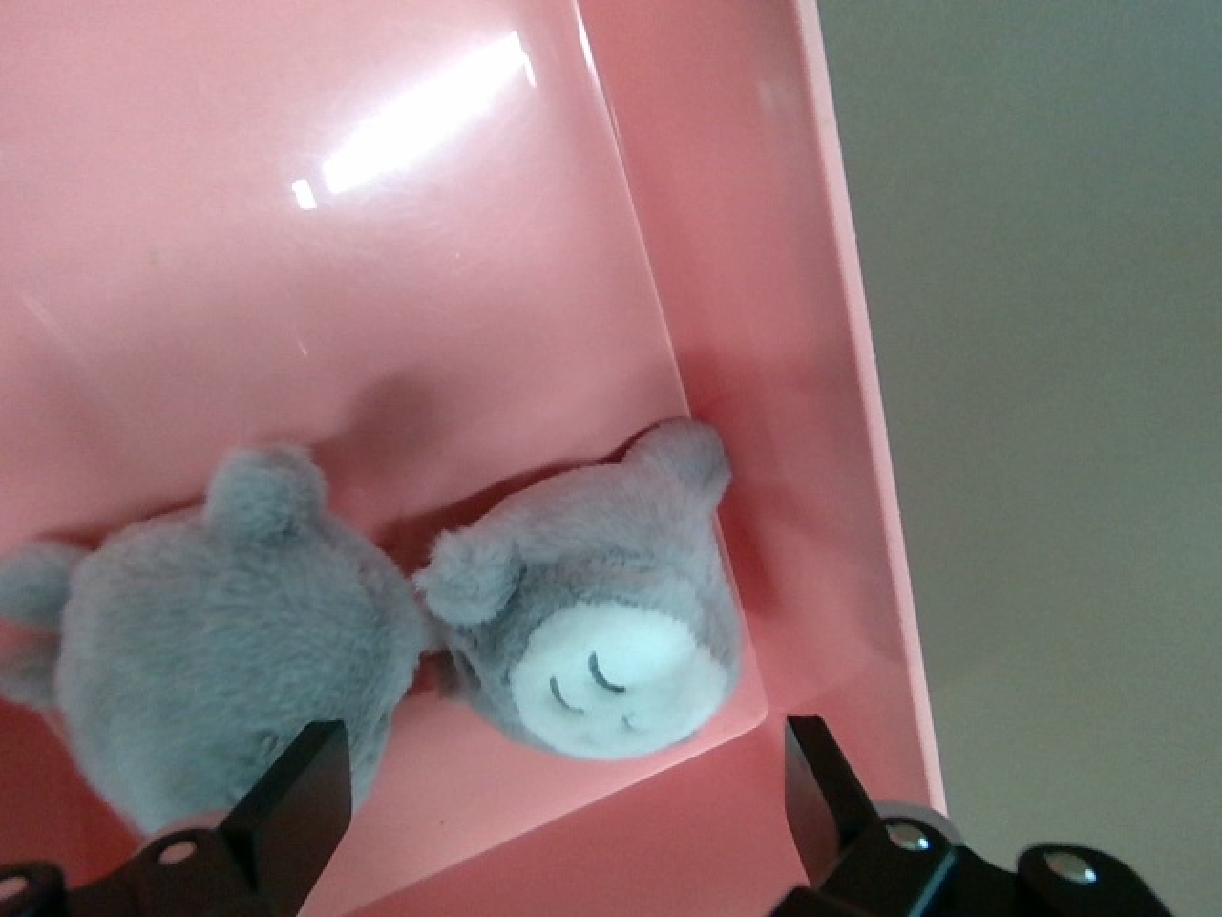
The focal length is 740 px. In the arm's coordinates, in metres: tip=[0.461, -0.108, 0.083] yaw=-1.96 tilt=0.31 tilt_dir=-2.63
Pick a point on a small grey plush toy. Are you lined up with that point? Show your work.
Small grey plush toy: pixel (583, 602)
Spot straight below the gripper: (556, 696)
Offset right in the image ~ 0.008 m
Offset up in the image ~ 0.024 m
Image right, in the arm's axes = (cos(yaw), sin(yaw)) = (cos(-1.96), sin(-1.96)) = (-0.379, -0.925)
Image up, in the arm's axes = (-sin(yaw), cos(yaw)) = (0.925, -0.379)
Move = offset right * image right + offset up * image up = 0.008 * (-0.379, -0.925) + 0.024 * (0.925, -0.379) = (0.019, -0.016) m
Target = tip + move = (0.461, -0.108) + (0.019, -0.016) = (0.480, -0.124) m
Length of the move = sqrt(0.019**2 + (-0.016)**2) = 0.025 m
Lined up (within 0.02 m)? 0.025 >= 0.02, so no
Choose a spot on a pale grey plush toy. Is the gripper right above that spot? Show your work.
Pale grey plush toy: pixel (222, 625)
Spot straight below the gripper: (556, 696)
Offset right in the image ~ -0.073 m
Offset up in the image ~ 0.021 m
Image right, in the arm's axes = (cos(yaw), sin(yaw)) = (cos(-1.96), sin(-1.96)) = (-0.379, -0.925)
Image up, in the arm's axes = (-sin(yaw), cos(yaw)) = (0.925, -0.379)
Move = offset right * image right + offset up * image up = -0.073 * (-0.379, -0.925) + 0.021 * (0.925, -0.379) = (0.047, 0.060) m
Target = tip + move = (0.461, -0.108) + (0.047, 0.060) = (0.508, -0.048) m
Length of the move = sqrt(0.047**2 + 0.060**2) = 0.076 m
Lined up (within 0.02 m)? 0.076 >= 0.02, so no
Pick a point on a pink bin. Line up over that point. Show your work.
Pink bin: pixel (440, 243)
Spot straight below the gripper: (556, 696)
Offset right in the image ~ -0.017 m
Offset up in the image ~ 0.103 m
Image right, in the arm's axes = (cos(yaw), sin(yaw)) = (cos(-1.96), sin(-1.96)) = (-0.379, -0.925)
Image up, in the arm's axes = (-sin(yaw), cos(yaw)) = (0.925, -0.379)
Move = offset right * image right + offset up * image up = -0.017 * (-0.379, -0.925) + 0.103 * (0.925, -0.379) = (0.102, -0.023) m
Target = tip + move = (0.461, -0.108) + (0.102, -0.023) = (0.563, -0.131) m
Length of the move = sqrt(0.102**2 + (-0.023)**2) = 0.105 m
Lined up to begin with (within 0.02 m)? 0.105 >= 0.02, so no
